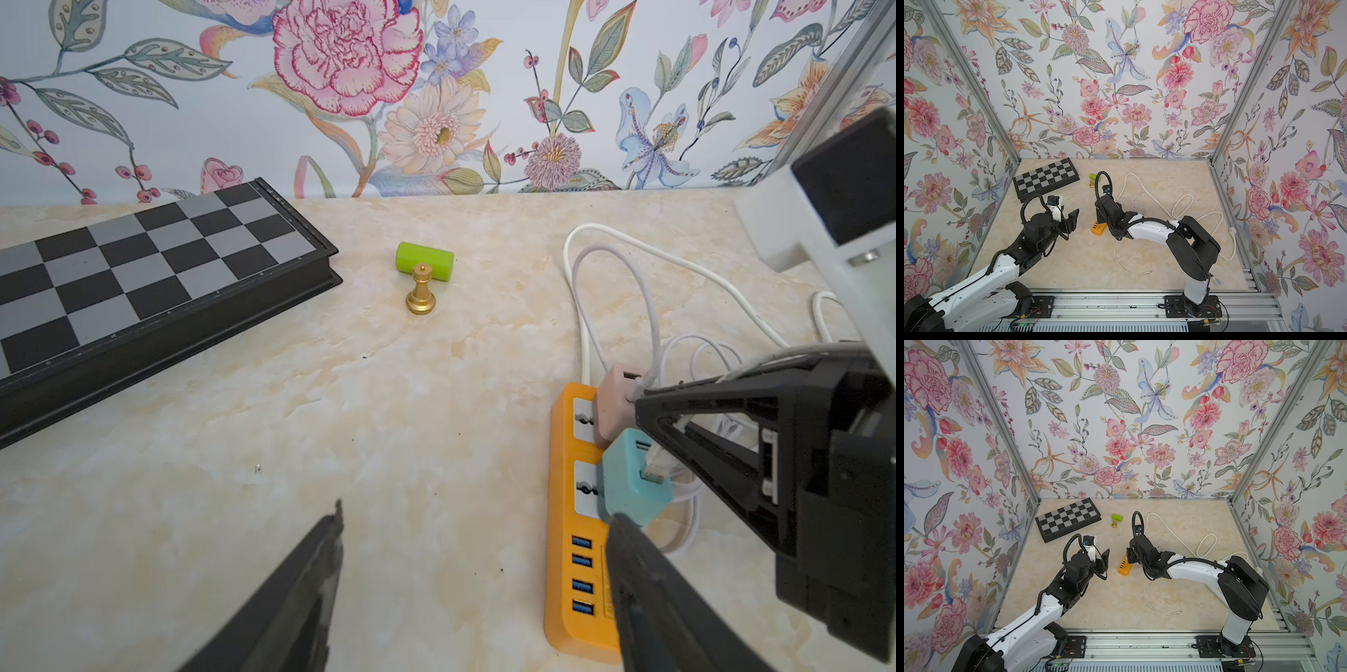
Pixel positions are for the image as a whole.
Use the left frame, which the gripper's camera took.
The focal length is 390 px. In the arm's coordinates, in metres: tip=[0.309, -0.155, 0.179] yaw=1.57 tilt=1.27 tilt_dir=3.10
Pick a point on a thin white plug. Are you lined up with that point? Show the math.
Thin white plug: pixel (651, 467)
Going straight down, the gripper lands at: (433, 650)
Error right in the picture ≈ 0.108 m
Error up in the picture ≈ 0.064 m
Picture right, in the arm's axes = (cos(yaw), sin(yaw)) = (cos(1.57), sin(1.57)) = (0.001, 1.000)
Picture up, in the arm's axes = (-sin(yaw), cos(yaw)) = (-1.000, 0.001)
Move = error right · picture right + error up · picture up = 0.108 · (0.001, 1.000) + 0.064 · (-1.000, 0.001) = (-0.064, 0.108) m
New position = tip + move = (0.309, -0.155) + (-0.064, 0.108) = (0.245, -0.047) m
Distance to move = √((-0.064)² + 0.108²) = 0.126 m
Lined up (within 0.02 m)? 0.126 ≥ 0.02, so no
